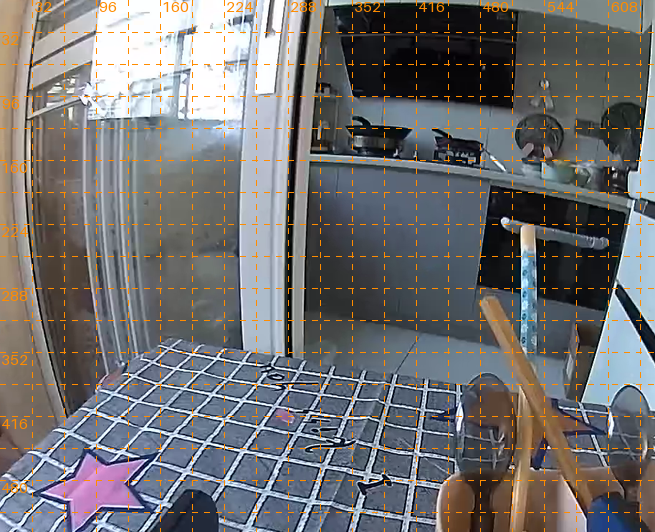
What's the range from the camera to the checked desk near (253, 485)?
33.3 cm

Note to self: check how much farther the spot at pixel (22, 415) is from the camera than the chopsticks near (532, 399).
74.8 cm

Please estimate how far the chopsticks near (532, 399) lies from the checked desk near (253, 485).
25.7 cm

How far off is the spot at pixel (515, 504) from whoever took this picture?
16.4 cm

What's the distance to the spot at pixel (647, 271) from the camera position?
89.0 cm

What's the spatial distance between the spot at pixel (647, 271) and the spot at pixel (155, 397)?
107.8 cm

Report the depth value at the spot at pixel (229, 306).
65.3 cm

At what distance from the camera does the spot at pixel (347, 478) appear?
34.1 cm

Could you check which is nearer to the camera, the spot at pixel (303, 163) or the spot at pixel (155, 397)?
the spot at pixel (155, 397)

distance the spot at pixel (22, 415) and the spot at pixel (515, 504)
119.9 cm

